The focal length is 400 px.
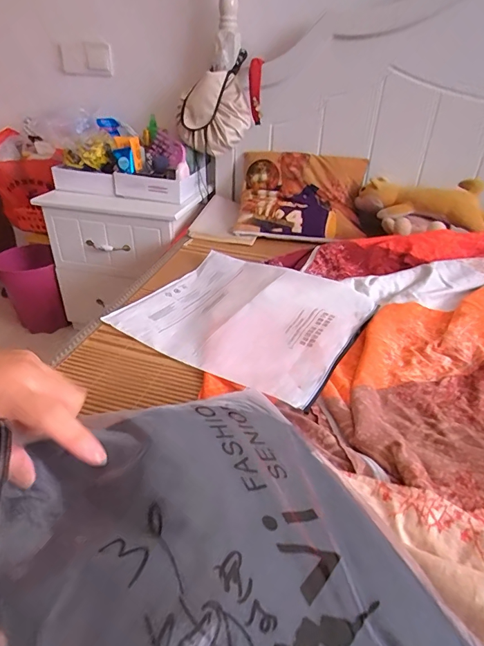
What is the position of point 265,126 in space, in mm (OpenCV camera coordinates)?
(76, -621, 1276)

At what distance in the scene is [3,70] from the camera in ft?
4.682

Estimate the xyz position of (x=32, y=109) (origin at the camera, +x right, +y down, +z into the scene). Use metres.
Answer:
(-0.752, -0.767, 1.448)

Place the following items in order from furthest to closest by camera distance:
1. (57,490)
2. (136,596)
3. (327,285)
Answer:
1. (327,285)
2. (57,490)
3. (136,596)

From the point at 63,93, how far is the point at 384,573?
5.394 ft

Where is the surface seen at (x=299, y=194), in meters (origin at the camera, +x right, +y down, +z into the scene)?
(0.169, -0.382, 1.194)

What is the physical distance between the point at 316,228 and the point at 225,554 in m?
1.004

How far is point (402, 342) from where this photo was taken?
0.702 m

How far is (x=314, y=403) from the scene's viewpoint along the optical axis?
57.6 centimetres

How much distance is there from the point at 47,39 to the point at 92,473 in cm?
162.4

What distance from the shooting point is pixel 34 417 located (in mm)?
252

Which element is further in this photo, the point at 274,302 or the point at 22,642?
the point at 274,302

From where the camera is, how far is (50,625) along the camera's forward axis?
0.186 metres

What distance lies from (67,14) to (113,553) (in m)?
1.678

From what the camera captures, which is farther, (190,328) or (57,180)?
(57,180)

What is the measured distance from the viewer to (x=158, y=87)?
129.2 cm

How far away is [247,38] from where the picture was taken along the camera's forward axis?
1.318 meters

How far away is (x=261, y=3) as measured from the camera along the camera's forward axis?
1196 millimetres

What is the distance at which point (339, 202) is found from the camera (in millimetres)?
1199

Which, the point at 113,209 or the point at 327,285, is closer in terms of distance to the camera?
the point at 327,285

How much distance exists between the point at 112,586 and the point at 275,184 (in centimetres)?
117.6

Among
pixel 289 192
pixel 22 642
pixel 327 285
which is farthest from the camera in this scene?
pixel 289 192

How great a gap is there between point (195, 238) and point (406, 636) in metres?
1.009
